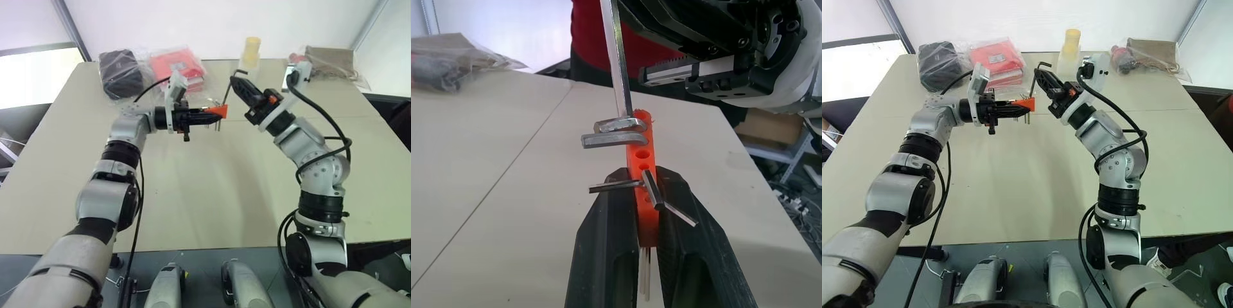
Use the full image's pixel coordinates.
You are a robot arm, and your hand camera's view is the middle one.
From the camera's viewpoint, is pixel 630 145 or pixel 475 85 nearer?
pixel 630 145

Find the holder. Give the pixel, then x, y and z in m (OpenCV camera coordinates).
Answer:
(641, 151), at (0.008, -0.001, 0.081)

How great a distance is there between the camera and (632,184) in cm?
7.6

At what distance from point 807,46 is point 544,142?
1.135ft

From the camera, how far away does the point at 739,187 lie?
0.384 m

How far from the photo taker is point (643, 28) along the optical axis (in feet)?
0.345

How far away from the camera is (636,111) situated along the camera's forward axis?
0.080 m

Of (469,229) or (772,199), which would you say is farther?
(772,199)

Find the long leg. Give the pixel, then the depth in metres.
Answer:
(619, 64), 0.082 metres

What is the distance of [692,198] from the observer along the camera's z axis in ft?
0.239

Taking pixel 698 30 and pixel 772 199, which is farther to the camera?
pixel 772 199

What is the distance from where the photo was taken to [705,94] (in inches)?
5.17

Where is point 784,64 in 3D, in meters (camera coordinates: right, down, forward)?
(0.077, -0.042, 0.115)

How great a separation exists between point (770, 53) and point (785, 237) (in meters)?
0.279

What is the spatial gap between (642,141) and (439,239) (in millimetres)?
248

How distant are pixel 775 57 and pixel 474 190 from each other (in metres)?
0.307

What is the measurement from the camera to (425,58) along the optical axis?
0.465 metres

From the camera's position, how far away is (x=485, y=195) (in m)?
0.288

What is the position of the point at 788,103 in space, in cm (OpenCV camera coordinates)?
(10.0, -3.0, 14.8)
